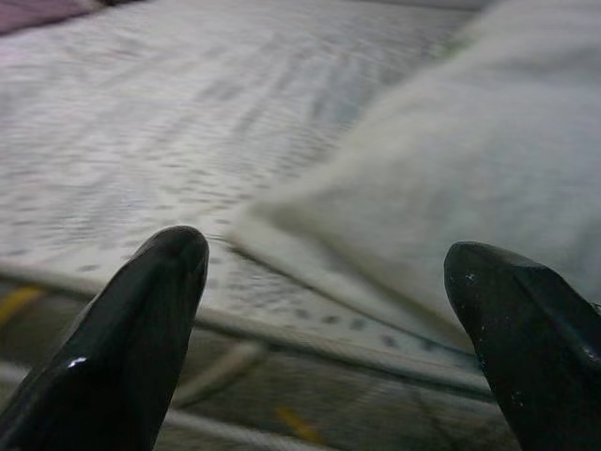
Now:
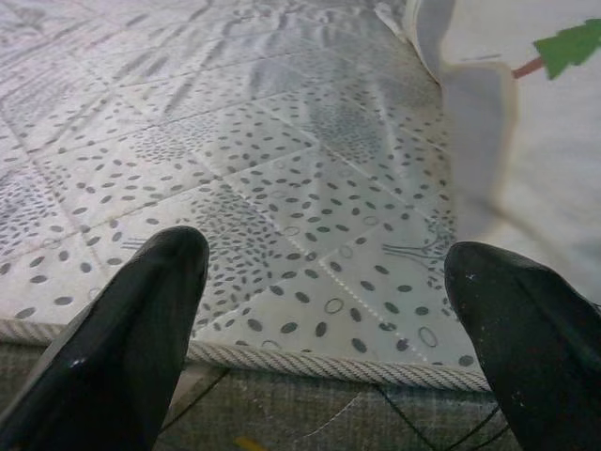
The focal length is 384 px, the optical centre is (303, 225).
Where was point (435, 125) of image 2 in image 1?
hidden
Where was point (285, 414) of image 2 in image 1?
[321, 391]
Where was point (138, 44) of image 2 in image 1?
[216, 73]
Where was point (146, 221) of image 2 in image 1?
[216, 221]
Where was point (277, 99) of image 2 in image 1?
[333, 128]
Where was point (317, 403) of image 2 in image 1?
[349, 384]
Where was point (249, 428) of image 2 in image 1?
[289, 400]
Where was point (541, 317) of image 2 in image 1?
on the gripper
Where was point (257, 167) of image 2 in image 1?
hidden
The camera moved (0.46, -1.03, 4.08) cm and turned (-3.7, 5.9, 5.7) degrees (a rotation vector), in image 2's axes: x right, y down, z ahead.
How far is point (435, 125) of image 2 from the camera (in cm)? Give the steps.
In image 1: hidden, so can't triangulate
Depth by eye: about 38.1 cm
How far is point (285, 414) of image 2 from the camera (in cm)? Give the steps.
In image 1: (321, 391)
Lens distortion: small
With the camera's turn undone = (321, 391) rotated by (3.7, -5.9, -5.7) degrees = (296, 362)
Parallax in y = 362 - 414 = -52 px
Pixels from centre = 362 - 225 = 137 px
Depth = (focal length * move down - pixels from centre * move ahead) / parallax = (384 * (-1.03) - 137 * 4.08) / (-52) = (-395.52 - 558.96) / (-52) = -954.48 / (-52) = 18.4 cm
